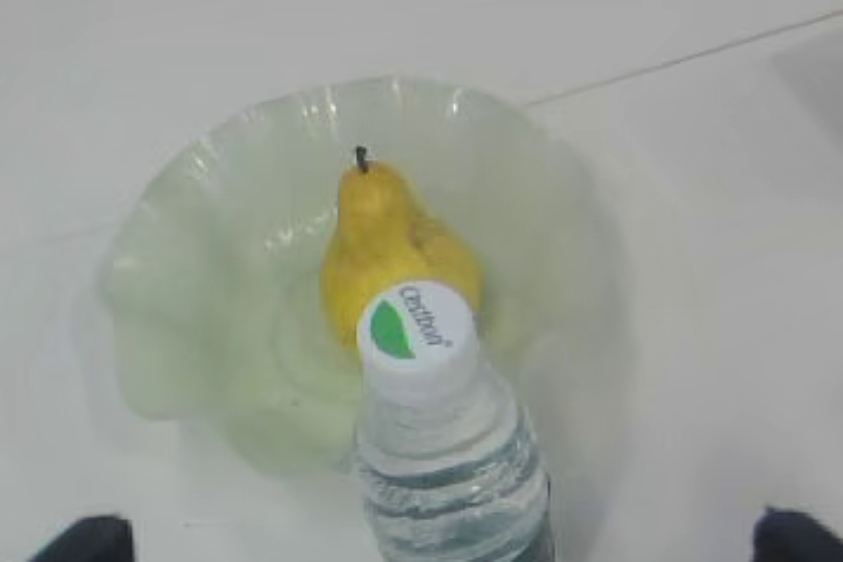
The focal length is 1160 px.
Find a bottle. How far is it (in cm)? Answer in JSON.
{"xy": [449, 459], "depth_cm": 32.9}
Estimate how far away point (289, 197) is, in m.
0.56
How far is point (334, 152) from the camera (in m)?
0.56
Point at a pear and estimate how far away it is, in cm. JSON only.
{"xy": [393, 242], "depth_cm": 47.3}
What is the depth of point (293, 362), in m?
0.53
